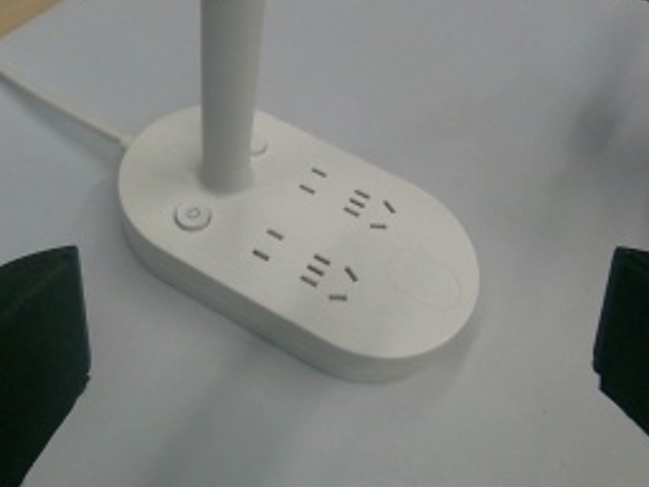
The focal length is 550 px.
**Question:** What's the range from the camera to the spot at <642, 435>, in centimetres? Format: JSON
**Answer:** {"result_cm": 26.3}

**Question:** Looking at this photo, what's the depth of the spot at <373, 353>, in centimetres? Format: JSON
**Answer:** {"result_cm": 22.6}

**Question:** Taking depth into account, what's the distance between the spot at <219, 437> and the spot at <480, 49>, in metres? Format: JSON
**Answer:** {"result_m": 0.317}

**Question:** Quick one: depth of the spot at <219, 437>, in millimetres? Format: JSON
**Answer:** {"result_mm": 227}

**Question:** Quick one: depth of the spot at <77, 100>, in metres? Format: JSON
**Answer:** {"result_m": 0.311}

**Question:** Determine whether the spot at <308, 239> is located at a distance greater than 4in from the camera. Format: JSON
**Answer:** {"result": true}

